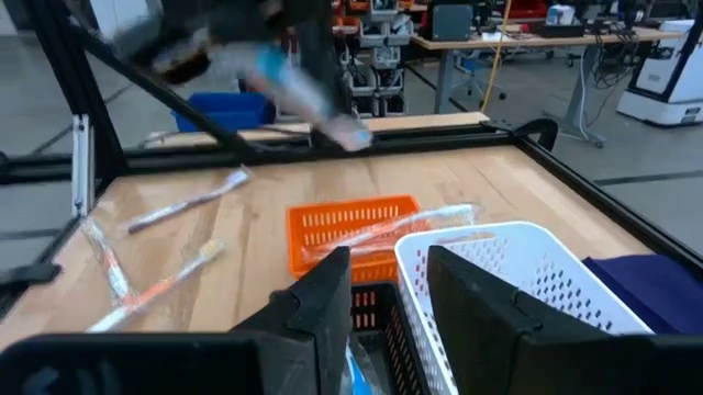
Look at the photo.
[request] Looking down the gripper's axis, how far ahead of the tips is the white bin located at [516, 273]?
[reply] 0.210 metres
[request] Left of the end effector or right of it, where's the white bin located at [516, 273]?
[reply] right
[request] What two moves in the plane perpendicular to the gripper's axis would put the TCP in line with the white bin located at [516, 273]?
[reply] right 0.153 metres, down 0.140 metres
